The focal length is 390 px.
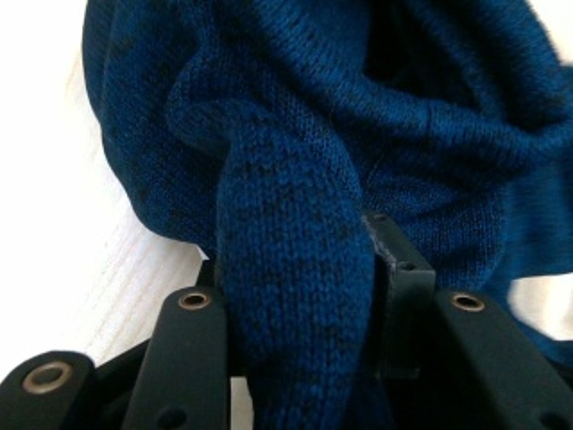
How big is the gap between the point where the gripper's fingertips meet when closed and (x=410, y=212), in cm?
3.2

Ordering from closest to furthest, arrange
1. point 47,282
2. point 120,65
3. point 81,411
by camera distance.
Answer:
point 81,411 → point 120,65 → point 47,282

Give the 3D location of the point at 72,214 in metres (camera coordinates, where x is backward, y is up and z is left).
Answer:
(-0.147, 0.000, 0.083)

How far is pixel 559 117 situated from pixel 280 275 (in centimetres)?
8.1

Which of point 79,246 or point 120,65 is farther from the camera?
point 79,246

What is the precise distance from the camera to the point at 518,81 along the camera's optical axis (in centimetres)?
9.7

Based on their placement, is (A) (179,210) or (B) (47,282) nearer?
(A) (179,210)

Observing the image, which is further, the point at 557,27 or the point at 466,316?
the point at 557,27

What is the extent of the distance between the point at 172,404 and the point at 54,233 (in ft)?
0.396

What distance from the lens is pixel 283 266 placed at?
0.074m

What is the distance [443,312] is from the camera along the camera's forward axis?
0.234 ft

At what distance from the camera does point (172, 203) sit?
11.5cm

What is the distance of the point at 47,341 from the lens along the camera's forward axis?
0.135 m

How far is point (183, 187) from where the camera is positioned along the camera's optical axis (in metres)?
0.112

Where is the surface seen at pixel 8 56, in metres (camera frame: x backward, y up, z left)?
(-0.156, 0.066, 0.116)

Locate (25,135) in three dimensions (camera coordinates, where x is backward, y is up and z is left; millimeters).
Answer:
(-150, 32, 104)

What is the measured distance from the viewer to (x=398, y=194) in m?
0.112

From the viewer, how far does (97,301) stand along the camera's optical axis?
0.141m

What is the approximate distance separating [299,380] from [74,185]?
125 millimetres

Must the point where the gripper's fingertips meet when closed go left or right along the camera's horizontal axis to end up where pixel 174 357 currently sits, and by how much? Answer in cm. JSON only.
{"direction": "left", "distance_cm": 2.3}

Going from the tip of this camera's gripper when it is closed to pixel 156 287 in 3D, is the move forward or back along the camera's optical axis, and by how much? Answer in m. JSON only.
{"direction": "forward", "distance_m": 0.033}

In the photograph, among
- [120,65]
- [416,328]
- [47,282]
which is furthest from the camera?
[47,282]

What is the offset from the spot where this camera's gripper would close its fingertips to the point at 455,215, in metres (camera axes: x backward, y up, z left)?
(-0.001, 0.007, -0.044)

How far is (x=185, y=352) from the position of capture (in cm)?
6.1

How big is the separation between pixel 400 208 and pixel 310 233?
0.158ft

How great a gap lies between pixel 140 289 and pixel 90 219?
34 millimetres
